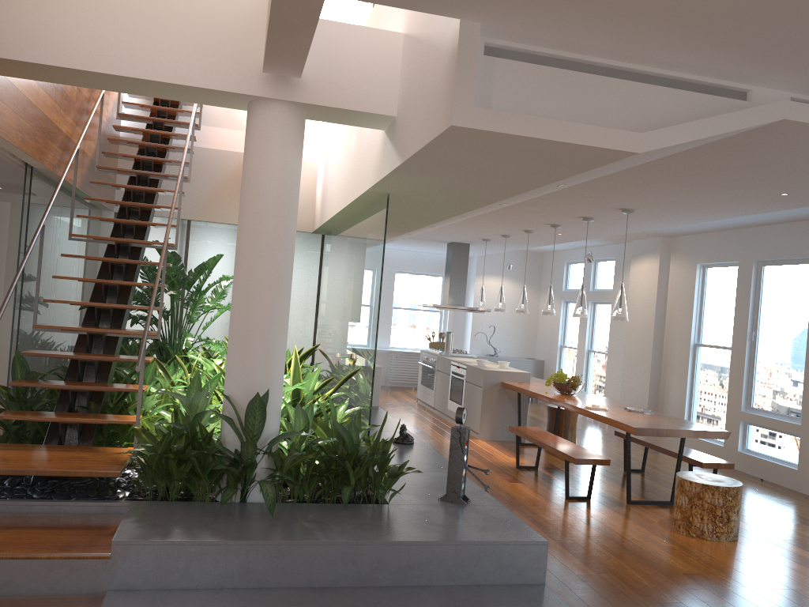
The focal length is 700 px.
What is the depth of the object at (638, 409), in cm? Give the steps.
Endpoints: (625, 407), (651, 412)
Actual size ~ 24.9 cm
Size in the image = sqrt((651 - 625)**2 + (412 - 407)**2) = 26 px
Depth = focal length * actual size / size in the image = 700 * 24.9 / 26 = 670.4 cm
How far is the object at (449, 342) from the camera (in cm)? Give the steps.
Endpoints: (449, 331), (448, 355)
Actual size ~ 35.8 cm
Size in the image = sqrt((449 - 448)**2 + (355 - 331)**2) = 24 px
Depth = focal length * actual size / size in the image = 700 * 35.8 / 24 = 1044.2 cm
